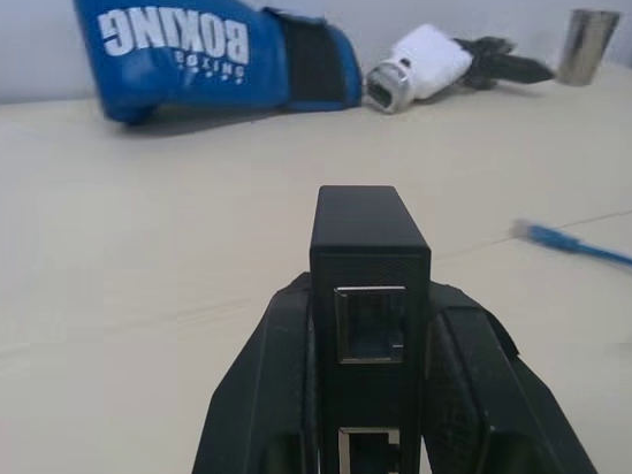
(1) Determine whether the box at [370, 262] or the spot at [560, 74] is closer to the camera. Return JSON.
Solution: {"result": "box at [370, 262]"}
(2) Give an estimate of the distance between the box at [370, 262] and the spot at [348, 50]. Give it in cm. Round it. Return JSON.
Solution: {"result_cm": 45}
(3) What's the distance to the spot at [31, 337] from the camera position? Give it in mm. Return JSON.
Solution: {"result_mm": 214}
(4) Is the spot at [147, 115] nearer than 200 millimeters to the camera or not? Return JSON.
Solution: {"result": false}
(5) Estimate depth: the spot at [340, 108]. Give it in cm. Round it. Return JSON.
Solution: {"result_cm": 48}
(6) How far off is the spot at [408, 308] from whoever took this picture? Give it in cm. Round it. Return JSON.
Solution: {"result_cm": 7}
